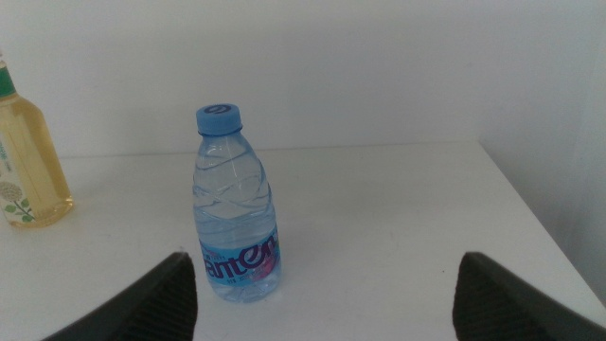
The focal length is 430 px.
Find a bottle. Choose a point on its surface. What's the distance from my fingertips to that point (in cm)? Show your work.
Where the fingertips would meet: pixel (323, 288), depth ~ 11.9 cm
Bottle: pixel (234, 213), depth ~ 32.6 cm
Ahead = object depth - fingertip depth = 32.6 - 11.9 = 20.7 cm
Right of the fingertips ~ -5.5 cm
Down from the fingertips ~ -0.1 cm
Distance = sqrt(ahead**2 + right**2 + down**2) = sqrt(20.7**2 + (-5.5)**2 + (-0.1)**2) = 21.4 cm
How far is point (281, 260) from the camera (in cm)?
41.4
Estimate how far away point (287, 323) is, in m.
0.342
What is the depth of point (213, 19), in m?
0.573
